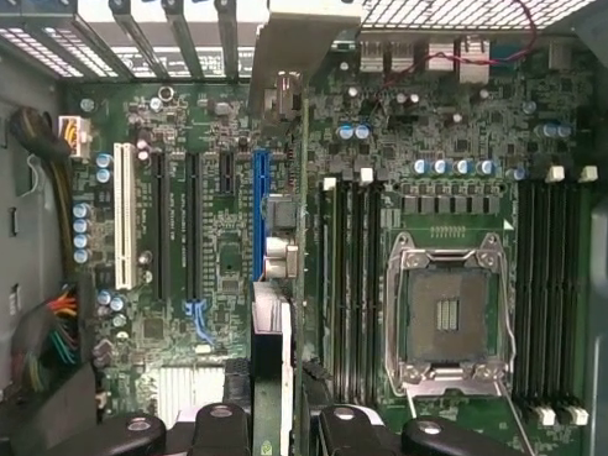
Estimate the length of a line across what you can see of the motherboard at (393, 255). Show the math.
Actual span ≈ 31.4 cm
Edge pixels: (74, 242), (583, 263)
Span in pixels = √((583 - 74)² + (263 - 242)²) = 509 px
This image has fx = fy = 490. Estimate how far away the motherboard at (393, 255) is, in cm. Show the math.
Depth = focal length × actual span / span in pixels = 490 × 31.4 / 509 = 30.2 cm
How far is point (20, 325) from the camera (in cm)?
23.8
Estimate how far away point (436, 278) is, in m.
0.300
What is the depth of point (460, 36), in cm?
26.4
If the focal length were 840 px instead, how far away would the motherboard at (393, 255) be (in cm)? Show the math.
Depth = focal length × actual span / span in pixels = 840 × 31.4 / 509 = 51.8 cm
